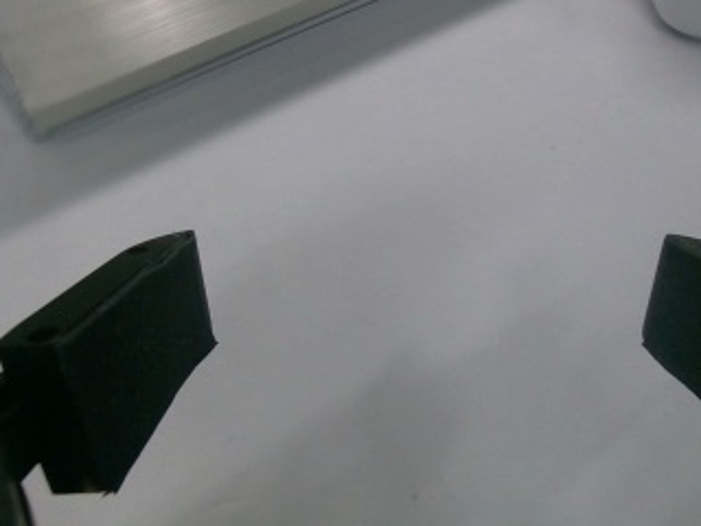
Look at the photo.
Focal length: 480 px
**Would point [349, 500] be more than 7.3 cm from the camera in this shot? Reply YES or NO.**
YES

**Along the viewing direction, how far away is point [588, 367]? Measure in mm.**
140 mm

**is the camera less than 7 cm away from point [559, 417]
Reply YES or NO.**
NO

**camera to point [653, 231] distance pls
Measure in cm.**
16.7 cm

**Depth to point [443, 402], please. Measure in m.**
0.137 m

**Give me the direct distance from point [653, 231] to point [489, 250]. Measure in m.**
0.064 m

